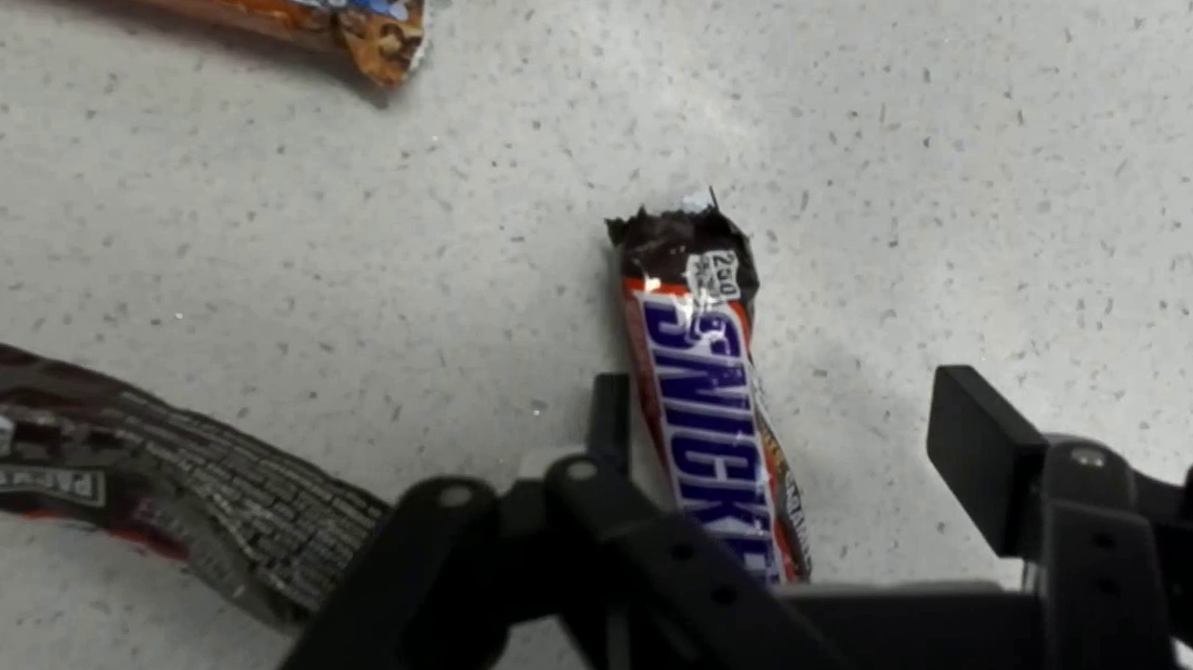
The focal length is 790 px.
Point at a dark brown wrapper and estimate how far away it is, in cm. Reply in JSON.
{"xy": [156, 464], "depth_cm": 14.5}
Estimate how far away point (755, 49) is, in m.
0.185
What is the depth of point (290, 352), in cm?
17.6
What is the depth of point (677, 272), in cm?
16.3
